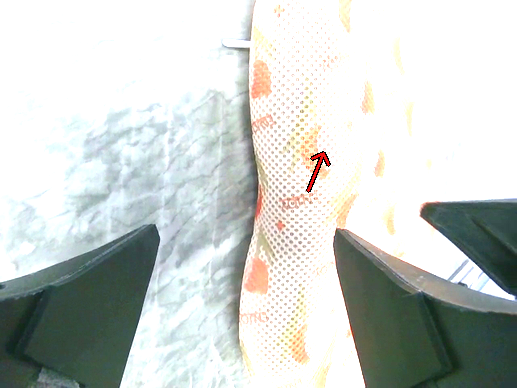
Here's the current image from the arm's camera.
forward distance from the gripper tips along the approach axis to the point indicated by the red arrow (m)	0.05
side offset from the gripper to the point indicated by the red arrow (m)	0.04 to the right
